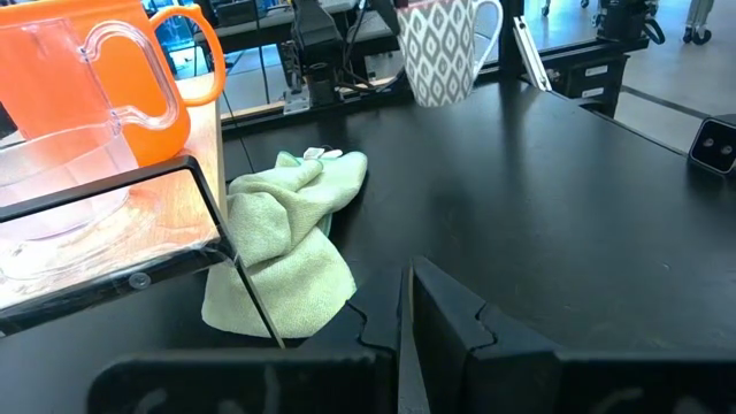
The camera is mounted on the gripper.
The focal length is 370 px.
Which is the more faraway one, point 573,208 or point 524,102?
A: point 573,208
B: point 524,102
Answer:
B: point 524,102
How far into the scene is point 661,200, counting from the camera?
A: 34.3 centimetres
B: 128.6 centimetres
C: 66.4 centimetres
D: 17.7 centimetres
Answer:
A: 34.3 centimetres
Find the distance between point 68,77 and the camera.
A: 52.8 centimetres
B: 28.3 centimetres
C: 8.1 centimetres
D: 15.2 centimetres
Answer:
D: 15.2 centimetres
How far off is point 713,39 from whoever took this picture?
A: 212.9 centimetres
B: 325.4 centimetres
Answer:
B: 325.4 centimetres
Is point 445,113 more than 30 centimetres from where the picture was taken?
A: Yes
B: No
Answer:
A: Yes
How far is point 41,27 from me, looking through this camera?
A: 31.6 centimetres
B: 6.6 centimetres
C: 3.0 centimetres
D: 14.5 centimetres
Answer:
D: 14.5 centimetres
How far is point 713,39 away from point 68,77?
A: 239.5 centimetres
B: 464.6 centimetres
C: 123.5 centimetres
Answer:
B: 464.6 centimetres
